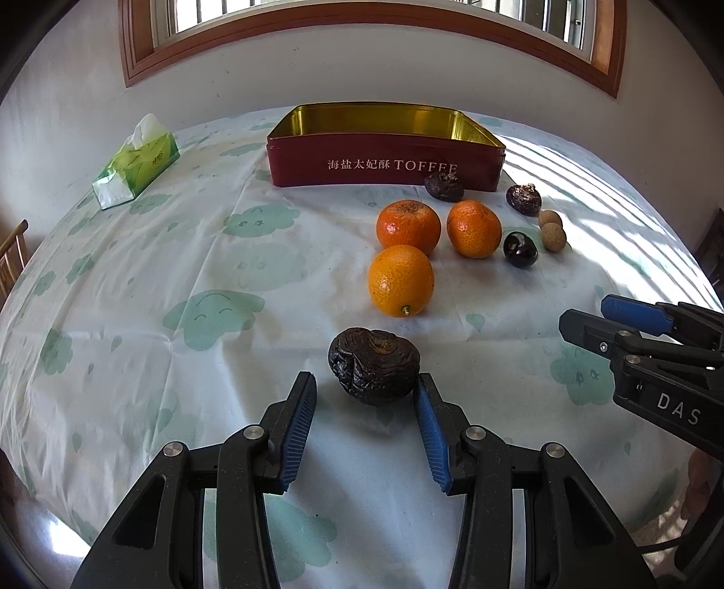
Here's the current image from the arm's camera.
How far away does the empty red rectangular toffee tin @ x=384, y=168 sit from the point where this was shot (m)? 0.232m.
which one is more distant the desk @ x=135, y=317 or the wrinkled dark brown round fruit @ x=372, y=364 The desk.
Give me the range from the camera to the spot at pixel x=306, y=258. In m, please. 0.180m.
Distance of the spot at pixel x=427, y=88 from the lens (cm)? 54.0cm.
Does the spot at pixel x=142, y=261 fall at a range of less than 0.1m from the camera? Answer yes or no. No.
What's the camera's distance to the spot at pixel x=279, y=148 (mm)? 213mm.
